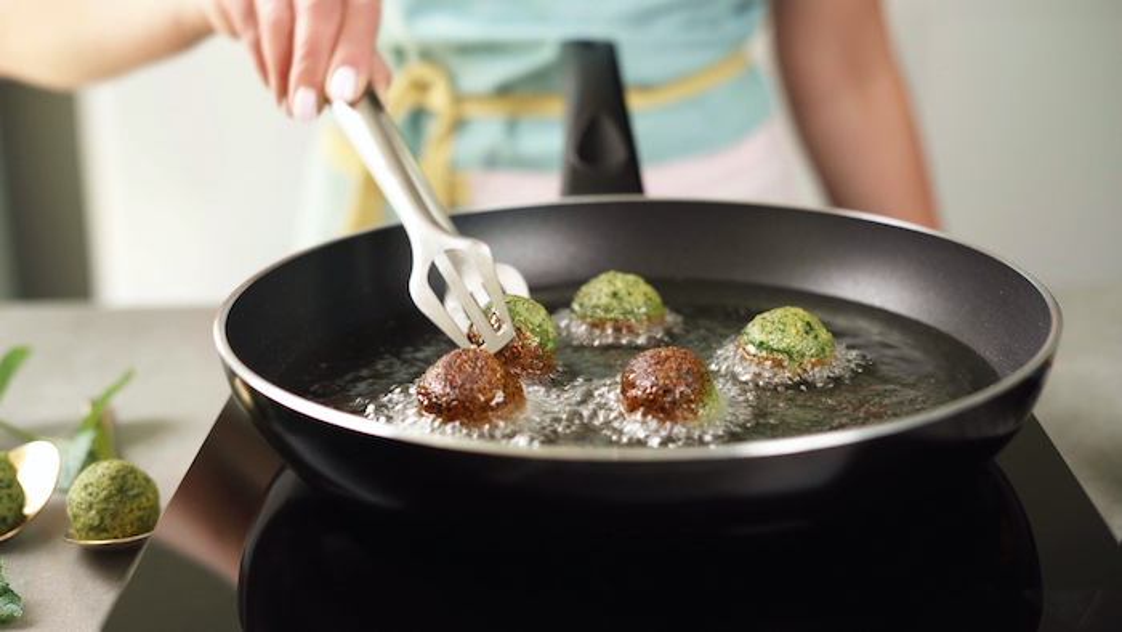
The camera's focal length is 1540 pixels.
Which one is closer to the lens, the metal tongs or the frying pan rim, in this image? -> Looks like the frying pan rim.
Which is largest, the falafel ball at [470, 388] or the frying pan rim? -> It'd be the frying pan rim.
Give me the depth of the falafel ball at [470, 388]. -> Depth: 20.4 in.
